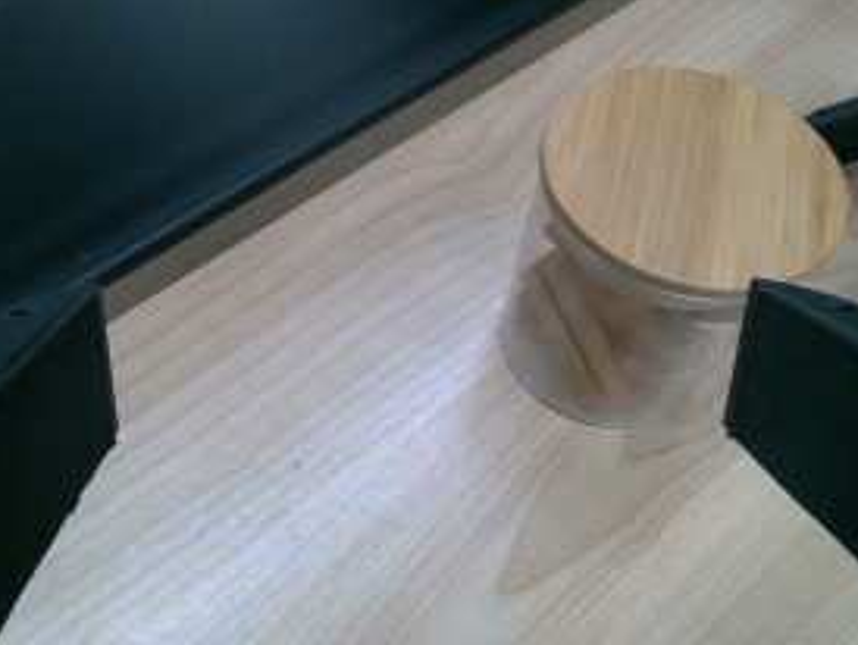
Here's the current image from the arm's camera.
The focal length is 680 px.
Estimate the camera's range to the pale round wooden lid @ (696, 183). Maybe 13.8 centimetres.
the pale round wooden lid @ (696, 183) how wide 6.1 centimetres wide.
